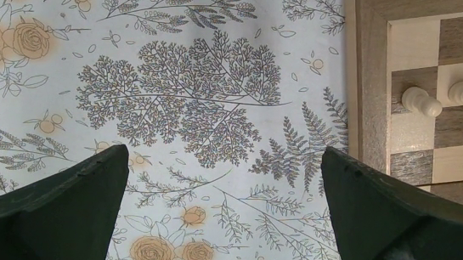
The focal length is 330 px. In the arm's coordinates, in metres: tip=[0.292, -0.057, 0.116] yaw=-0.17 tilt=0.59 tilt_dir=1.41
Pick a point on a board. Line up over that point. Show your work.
Board: at (425, 34)
Going straight down, the gripper lands at: (225, 97)
Gap right in the image: about 0.128 m
Gap up in the image: about 0.050 m
Image right, in the arm's axes = (cos(yaw), sin(yaw)) = (cos(-0.17), sin(-0.17)) = (0.986, -0.169)
Image up, in the arm's axes = (-sin(yaw), cos(yaw)) = (0.169, 0.986)
Move = gap right * image right + gap up * image up = 0.128 * (0.986, -0.169) + 0.050 * (0.169, 0.986) = (0.135, 0.028) m
Goal = tip + move = (0.292, -0.057) + (0.135, 0.028) = (0.427, -0.029) m
Length of the move = sqrt(0.135^2 + 0.028^2) = 0.138 m
Lined up before the move (within 0.02 m)? 0.138 >= 0.02, so no
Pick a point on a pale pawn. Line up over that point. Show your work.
Pale pawn: at (415, 98)
Going straight down, the gripper lands at: (225, 97)
Gap right in the image: about 0.124 m
Gap up in the image: about 0.010 m
Image right, in the arm's axes = (cos(yaw), sin(yaw)) = (cos(-0.17), sin(-0.17)) = (0.986, -0.169)
Image up, in the arm's axes = (-sin(yaw), cos(yaw)) = (0.169, 0.986)
Move = gap right * image right + gap up * image up = 0.124 * (0.986, -0.169) + 0.010 * (0.169, 0.986) = (0.124, -0.011) m
Goal = tip + move = (0.292, -0.057) + (0.124, -0.011) = (0.416, -0.068) m
Length of the move = sqrt(0.124^2 + (-0.011)^2) = 0.124 m
Lined up before the move (within 0.02 m)? 0.124 >= 0.02, so no
